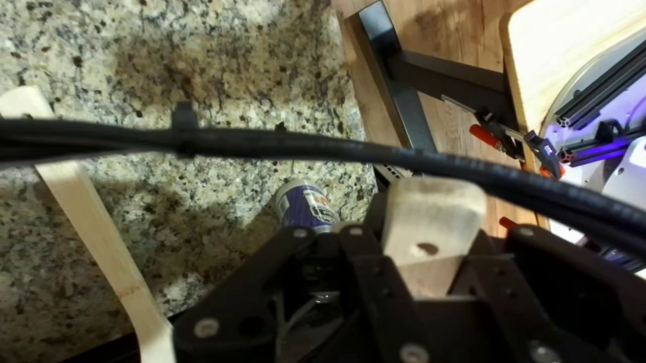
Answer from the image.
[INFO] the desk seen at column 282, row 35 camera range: 28 cm.
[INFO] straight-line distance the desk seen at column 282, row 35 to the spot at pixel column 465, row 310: 25 cm.
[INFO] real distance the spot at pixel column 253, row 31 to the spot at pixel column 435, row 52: 117 cm.
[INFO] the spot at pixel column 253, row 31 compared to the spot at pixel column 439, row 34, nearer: The spot at pixel column 253, row 31.
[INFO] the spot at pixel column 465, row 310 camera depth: 9 cm.
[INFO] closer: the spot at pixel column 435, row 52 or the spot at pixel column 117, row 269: The spot at pixel column 117, row 269.
